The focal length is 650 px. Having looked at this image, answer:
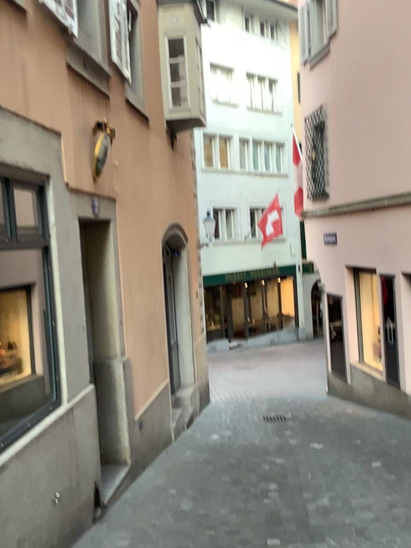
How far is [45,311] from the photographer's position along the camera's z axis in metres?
4.63

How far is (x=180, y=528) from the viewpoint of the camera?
15.6 ft

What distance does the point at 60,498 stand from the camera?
4.46m

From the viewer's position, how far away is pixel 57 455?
14.5ft

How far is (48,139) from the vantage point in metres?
4.66

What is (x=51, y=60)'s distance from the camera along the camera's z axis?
15.6 feet

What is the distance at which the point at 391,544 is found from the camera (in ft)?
14.0

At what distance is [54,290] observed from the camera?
4746mm

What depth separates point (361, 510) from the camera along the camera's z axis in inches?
193
